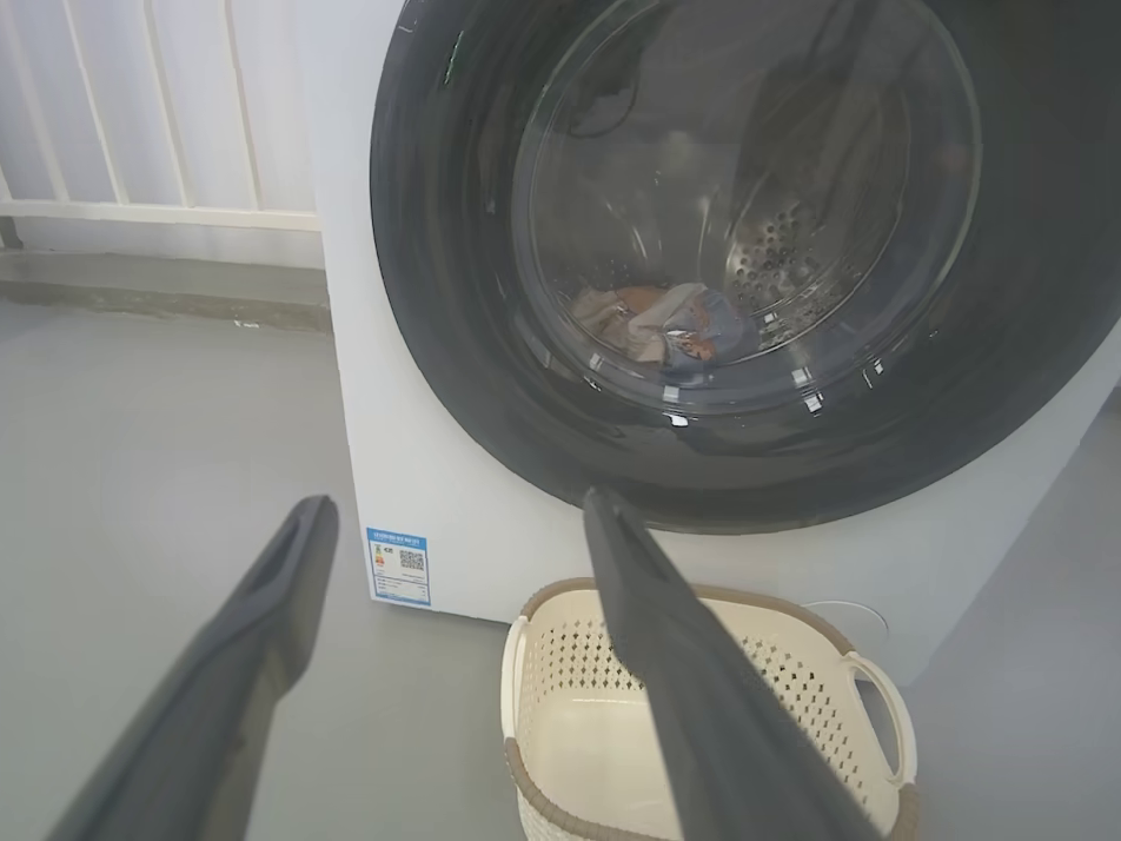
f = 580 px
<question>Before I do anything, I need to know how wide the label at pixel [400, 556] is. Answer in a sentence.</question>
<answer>A grasp on the label at pixel [400, 556] requires a jaw opening of about 2.8 in.</answer>
